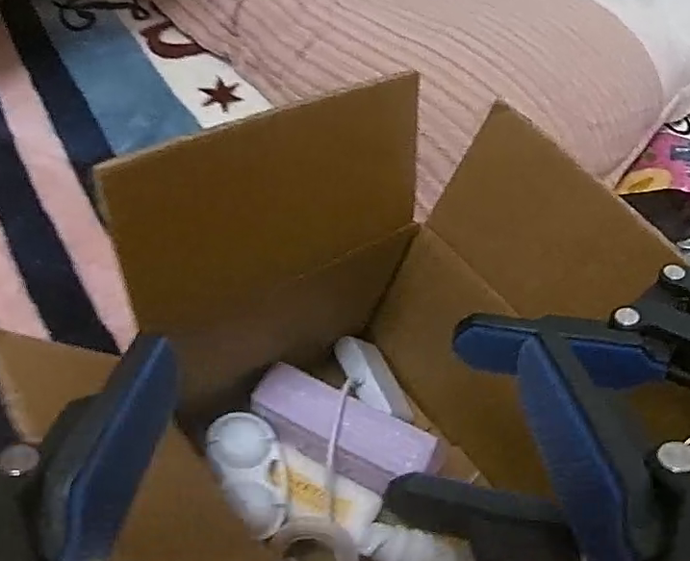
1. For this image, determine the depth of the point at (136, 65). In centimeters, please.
43 cm
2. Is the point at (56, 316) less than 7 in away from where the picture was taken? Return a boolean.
false
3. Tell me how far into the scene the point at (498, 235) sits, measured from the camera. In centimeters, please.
23 cm
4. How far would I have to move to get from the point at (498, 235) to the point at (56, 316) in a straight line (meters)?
0.23 m
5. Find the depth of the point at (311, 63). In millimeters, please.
408 mm
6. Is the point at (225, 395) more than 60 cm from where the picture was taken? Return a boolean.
false
